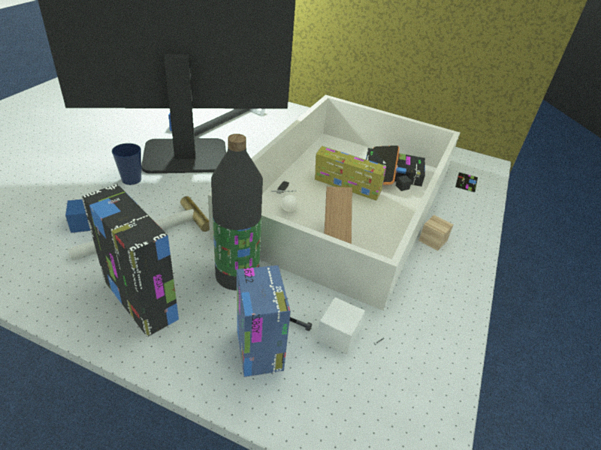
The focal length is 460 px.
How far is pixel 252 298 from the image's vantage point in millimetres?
678

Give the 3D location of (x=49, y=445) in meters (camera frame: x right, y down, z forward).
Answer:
(-0.806, 0.712, 1.472)

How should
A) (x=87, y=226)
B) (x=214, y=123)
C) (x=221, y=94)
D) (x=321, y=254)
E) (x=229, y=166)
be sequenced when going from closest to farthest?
1. (x=229, y=166)
2. (x=321, y=254)
3. (x=87, y=226)
4. (x=221, y=94)
5. (x=214, y=123)

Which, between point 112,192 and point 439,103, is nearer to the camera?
point 112,192

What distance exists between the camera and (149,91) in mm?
1116

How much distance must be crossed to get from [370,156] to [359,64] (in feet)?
1.107

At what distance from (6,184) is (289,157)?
0.690 metres

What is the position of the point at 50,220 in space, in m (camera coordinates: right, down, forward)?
(-0.549, -0.011, 1.004)

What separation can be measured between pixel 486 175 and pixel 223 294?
84.9cm

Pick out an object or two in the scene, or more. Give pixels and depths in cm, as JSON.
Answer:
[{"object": "card", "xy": [466, 182], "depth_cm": 127.1}, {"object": "block", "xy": [403, 183], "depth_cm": 119.0}, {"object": "box", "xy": [261, 319], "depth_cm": 66.4}]

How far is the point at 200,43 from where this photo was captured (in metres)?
1.067

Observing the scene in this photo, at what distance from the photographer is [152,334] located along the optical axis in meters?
0.797

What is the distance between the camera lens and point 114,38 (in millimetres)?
1028

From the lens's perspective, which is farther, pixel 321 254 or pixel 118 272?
pixel 321 254

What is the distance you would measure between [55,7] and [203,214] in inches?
21.03

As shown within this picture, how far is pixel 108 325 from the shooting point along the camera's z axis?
0.804 metres

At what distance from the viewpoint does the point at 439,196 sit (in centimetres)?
120.6

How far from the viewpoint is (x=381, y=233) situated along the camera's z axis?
106.2 centimetres
